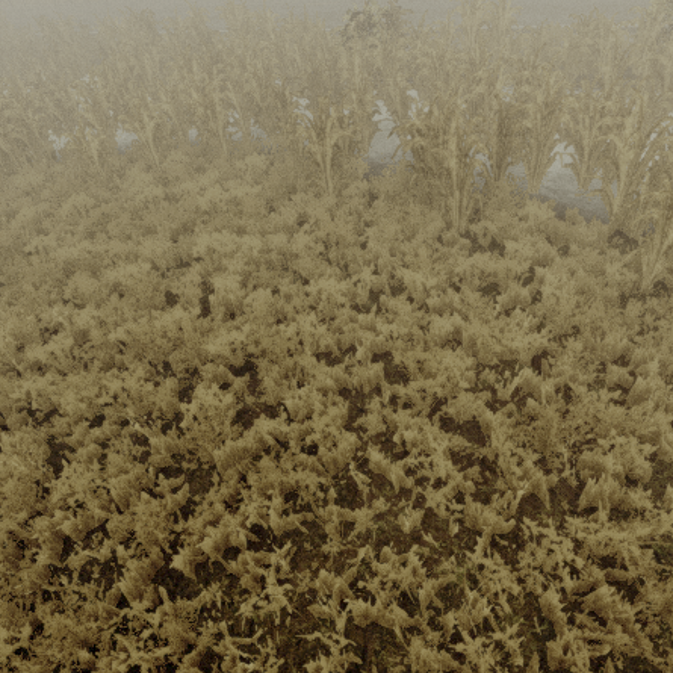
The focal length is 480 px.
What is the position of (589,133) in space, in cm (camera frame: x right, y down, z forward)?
(403, -327, 752)

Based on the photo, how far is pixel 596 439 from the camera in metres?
5.16

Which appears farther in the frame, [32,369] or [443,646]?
[32,369]

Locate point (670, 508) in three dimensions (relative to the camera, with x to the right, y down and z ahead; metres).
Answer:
(3.04, 1.53, 4.75)

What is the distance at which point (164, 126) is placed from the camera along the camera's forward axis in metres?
10.7

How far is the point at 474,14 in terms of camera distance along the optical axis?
38.8ft

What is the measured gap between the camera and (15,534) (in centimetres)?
514

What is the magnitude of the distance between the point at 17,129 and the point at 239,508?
38.7 ft

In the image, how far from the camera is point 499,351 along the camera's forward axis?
18.2ft

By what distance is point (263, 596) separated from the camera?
4205 millimetres

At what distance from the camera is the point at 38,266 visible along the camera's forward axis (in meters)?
7.86

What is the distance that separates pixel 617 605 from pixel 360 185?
267 inches

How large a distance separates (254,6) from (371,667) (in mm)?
25796

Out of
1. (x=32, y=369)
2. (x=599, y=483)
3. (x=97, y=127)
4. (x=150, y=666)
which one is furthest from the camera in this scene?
(x=97, y=127)

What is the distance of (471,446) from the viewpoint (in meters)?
5.38

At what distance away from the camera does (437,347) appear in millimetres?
5934

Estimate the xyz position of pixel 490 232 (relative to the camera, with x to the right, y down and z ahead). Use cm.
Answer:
(237, -164, 738)

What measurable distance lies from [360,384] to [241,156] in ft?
22.5

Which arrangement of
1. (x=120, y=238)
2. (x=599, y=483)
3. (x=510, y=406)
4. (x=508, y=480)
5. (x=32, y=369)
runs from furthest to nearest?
(x=120, y=238) > (x=32, y=369) > (x=510, y=406) > (x=508, y=480) > (x=599, y=483)

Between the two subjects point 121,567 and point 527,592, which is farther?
point 121,567

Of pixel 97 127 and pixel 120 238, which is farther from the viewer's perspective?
pixel 97 127
